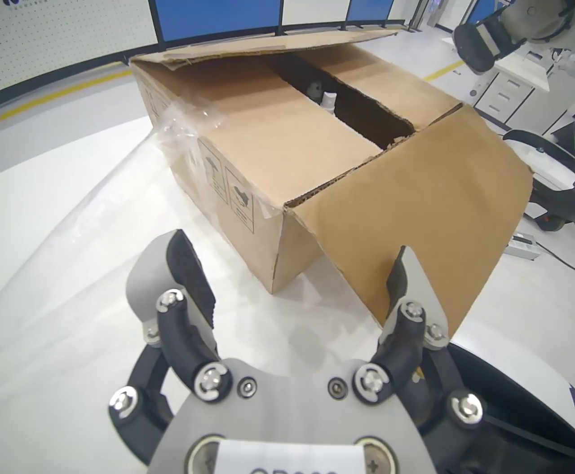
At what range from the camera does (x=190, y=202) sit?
313mm

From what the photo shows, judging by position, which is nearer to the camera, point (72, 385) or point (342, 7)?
point (72, 385)

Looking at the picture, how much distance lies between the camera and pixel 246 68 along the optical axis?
21.2 centimetres

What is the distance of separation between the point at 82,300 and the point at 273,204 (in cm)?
26.3

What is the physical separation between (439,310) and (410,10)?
602.7cm

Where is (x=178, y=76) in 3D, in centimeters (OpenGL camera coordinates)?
(-10.4, 14.6, -18.6)

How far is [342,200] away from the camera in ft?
0.443

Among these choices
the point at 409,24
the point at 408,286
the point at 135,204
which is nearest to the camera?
the point at 408,286

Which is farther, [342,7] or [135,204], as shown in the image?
[342,7]

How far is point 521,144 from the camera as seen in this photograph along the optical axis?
1272 millimetres

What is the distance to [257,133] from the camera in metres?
0.159

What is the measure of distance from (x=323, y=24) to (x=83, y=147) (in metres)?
3.627

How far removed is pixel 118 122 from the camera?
1316 millimetres

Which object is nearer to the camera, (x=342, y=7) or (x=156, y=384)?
(x=156, y=384)

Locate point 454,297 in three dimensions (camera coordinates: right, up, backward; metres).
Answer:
(0.107, -0.041, -0.139)

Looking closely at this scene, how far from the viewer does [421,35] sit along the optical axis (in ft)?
11.836

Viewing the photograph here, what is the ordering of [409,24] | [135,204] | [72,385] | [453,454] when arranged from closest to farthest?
[453,454]
[72,385]
[135,204]
[409,24]

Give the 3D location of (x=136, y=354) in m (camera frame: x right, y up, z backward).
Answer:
(-0.159, -0.120, -0.209)

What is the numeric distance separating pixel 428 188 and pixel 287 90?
0.501 feet

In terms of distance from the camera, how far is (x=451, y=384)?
68 millimetres

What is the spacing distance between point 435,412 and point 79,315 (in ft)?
1.050

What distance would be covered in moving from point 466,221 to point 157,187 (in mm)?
383

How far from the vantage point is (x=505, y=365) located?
3.015 ft
